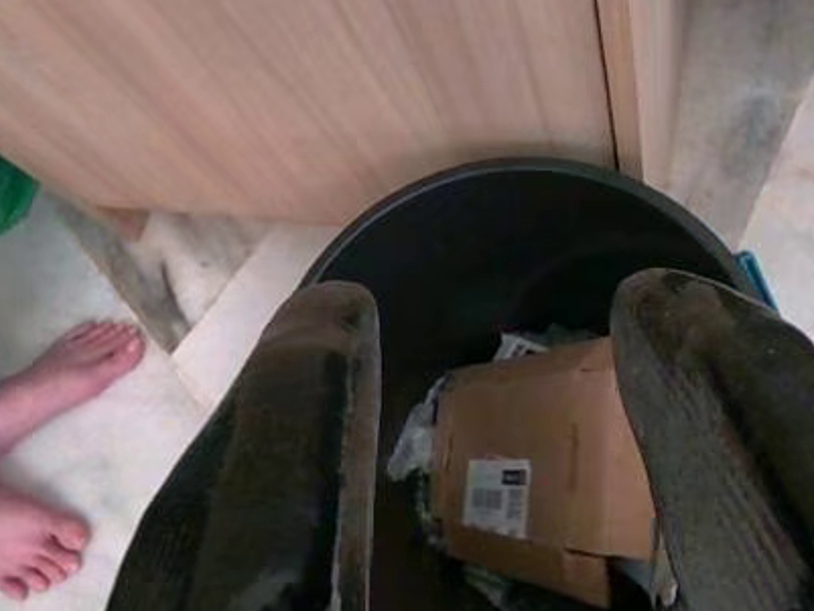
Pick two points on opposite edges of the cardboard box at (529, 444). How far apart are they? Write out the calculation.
Actual span ≈ 15.4 cm
Endpoints: (511, 362), (562, 592)
Span in pixels = √((562 − 511)² + (592 − 362)²) = 236 px
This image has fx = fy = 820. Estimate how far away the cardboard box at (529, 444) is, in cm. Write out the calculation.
Distance = focal length × actual span / span in pixels = 820 × 15.4 / 236 = 53.5 cm
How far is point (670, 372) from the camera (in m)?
0.079
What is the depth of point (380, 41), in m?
0.469
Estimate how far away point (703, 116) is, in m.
0.743
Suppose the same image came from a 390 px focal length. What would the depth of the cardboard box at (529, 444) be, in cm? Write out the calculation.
Distance = focal length × actual span / span in pixels = 390 × 15.4 / 236 = 25.4 cm
